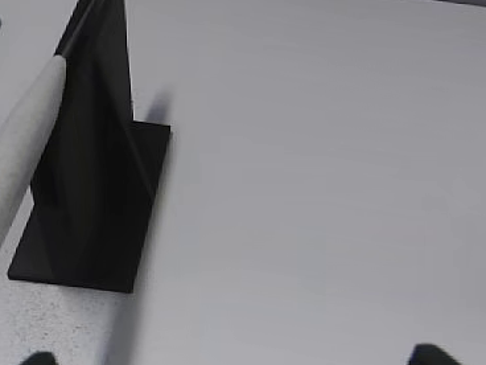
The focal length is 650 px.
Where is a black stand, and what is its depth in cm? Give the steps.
Pixel: (97, 177)
Endpoints: (71, 284), (126, 33)
Size in pixels = √((126 - 71)² + (284 - 33)²) = 257 px
True size ≈ 17.2 cm
Depth = focal length × true size / size in pixels = 650 × 17.2 / 257 = 43.5 cm
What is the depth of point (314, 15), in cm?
61.0
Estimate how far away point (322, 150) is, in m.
0.502
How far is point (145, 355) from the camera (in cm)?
38.5
